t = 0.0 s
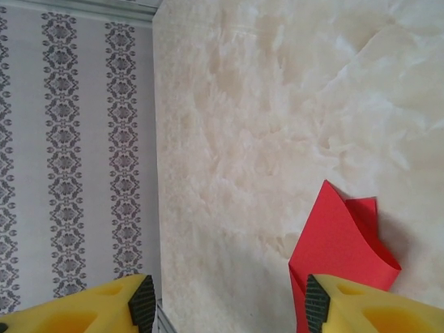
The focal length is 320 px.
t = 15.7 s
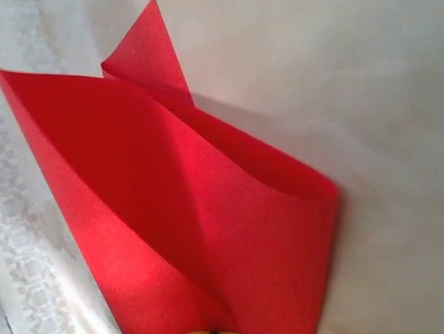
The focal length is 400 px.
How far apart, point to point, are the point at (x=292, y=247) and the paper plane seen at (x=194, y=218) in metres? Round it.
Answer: 0.02
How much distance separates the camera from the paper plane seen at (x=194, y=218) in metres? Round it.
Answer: 0.08
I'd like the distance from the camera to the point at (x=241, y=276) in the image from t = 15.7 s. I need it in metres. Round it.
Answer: 0.07
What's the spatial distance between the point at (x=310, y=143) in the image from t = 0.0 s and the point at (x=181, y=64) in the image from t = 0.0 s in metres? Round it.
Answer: 0.38
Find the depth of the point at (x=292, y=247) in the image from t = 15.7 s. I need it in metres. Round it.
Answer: 0.06
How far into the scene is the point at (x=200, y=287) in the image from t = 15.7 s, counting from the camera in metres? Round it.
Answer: 0.08
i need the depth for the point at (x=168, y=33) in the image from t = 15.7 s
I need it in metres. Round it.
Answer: 0.08
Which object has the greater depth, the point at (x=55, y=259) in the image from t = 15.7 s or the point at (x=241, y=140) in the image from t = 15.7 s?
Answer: point at (x=55, y=259) in the image from t = 15.7 s
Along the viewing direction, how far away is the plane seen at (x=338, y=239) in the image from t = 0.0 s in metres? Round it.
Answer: 0.24
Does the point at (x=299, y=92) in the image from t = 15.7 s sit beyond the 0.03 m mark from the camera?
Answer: yes
